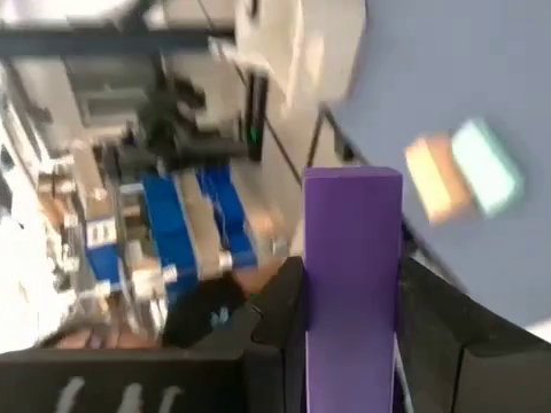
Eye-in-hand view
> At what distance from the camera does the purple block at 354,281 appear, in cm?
9 centimetres
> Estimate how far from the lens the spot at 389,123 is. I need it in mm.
375 millimetres
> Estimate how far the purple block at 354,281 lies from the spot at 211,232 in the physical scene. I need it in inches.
90 inches
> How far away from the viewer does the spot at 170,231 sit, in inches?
92 inches
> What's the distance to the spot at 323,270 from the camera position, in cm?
9 centimetres
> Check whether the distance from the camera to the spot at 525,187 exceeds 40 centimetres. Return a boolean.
False
